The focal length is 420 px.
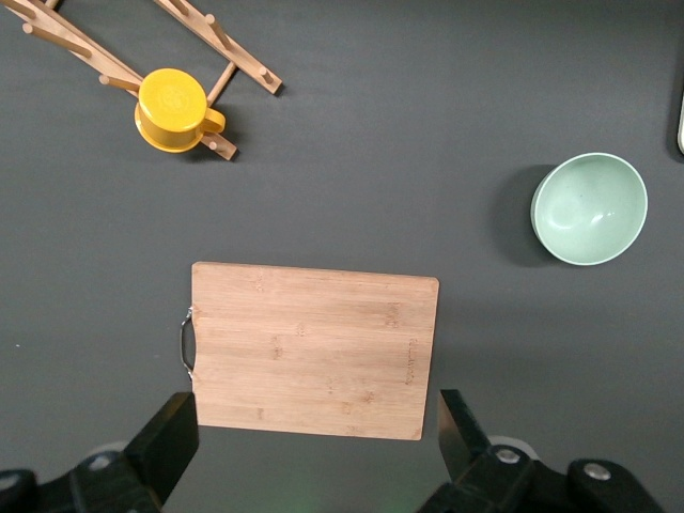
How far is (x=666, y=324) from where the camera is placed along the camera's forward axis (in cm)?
57.5

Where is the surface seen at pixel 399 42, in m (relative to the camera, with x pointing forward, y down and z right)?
(0.515, -0.274, 0.067)

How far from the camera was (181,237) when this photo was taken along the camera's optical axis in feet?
1.841

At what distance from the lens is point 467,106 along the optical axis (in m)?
0.527

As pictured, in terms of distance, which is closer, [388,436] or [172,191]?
[172,191]

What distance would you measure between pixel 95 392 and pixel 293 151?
17.87 inches

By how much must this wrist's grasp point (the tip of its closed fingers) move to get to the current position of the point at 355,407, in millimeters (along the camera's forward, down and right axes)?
(425, 147, 25)

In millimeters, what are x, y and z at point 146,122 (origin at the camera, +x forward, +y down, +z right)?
(436, -147, -210)

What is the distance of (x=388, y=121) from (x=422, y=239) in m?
0.161

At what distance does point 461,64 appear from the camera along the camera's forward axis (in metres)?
0.519

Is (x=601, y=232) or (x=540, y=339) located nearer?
(x=601, y=232)

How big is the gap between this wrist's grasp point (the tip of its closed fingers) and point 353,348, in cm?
41.4

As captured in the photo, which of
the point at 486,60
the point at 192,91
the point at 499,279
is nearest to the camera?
the point at 192,91

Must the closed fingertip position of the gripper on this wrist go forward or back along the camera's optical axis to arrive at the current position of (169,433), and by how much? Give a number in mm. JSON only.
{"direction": "back", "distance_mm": 37}

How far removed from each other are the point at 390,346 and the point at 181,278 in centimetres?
30.4

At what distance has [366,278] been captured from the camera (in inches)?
21.93

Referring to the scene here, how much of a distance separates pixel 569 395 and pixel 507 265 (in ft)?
0.716

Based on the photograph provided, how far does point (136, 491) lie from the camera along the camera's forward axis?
0.287 feet

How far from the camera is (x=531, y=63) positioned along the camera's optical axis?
0.518 metres

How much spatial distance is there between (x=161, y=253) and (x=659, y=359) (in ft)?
2.347

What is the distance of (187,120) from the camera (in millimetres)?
437

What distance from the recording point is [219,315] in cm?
56.9

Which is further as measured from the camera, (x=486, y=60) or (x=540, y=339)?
(x=540, y=339)

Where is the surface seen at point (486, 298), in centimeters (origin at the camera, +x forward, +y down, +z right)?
(57.1, 5.2, 19.6)

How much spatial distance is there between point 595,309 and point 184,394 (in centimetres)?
59.0

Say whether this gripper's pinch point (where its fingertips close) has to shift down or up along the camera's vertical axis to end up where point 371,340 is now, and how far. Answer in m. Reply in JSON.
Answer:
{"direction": "down", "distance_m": 0.047}

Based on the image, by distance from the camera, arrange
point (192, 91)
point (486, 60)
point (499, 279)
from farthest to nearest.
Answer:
point (499, 279) → point (486, 60) → point (192, 91)
